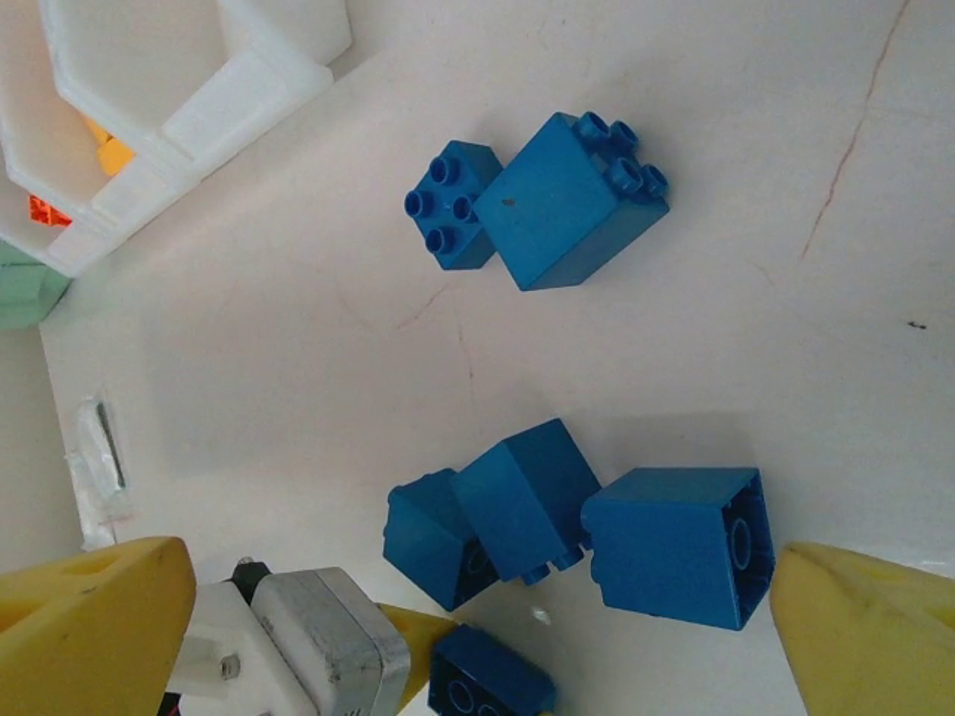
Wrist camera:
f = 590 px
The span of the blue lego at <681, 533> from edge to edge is 47mm.
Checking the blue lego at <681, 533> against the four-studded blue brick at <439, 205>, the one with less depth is the blue lego.
